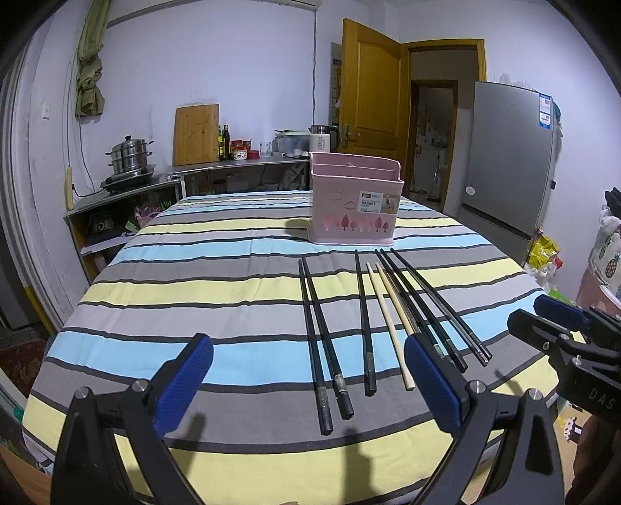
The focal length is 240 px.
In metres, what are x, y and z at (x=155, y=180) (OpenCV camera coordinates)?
(-0.832, -0.472, 1.057)

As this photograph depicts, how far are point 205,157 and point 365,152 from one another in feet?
4.010

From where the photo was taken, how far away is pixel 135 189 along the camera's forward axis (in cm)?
94.9

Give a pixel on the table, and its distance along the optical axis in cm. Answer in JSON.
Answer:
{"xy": [194, 272], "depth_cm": 29.3}

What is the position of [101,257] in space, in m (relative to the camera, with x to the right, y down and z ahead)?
(-1.281, -0.058, 1.081)

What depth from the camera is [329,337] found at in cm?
21.3

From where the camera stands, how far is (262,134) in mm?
1597

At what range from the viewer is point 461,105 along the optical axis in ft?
6.666

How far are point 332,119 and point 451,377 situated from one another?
7.211 feet

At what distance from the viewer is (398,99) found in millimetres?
1627

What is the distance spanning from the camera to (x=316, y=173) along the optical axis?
1.194 feet

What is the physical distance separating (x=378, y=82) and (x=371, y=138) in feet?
1.694

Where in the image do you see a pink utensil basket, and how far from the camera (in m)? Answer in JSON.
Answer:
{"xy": [355, 198], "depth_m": 0.345}

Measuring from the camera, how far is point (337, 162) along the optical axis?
397 mm

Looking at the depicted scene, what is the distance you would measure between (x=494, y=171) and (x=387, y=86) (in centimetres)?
123.2

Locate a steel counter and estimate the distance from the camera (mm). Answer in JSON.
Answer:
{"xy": [128, 187], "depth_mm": 964}

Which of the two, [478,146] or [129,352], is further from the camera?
[478,146]

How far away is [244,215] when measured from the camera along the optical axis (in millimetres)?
473

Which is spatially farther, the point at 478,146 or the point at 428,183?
the point at 428,183

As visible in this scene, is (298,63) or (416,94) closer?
(298,63)
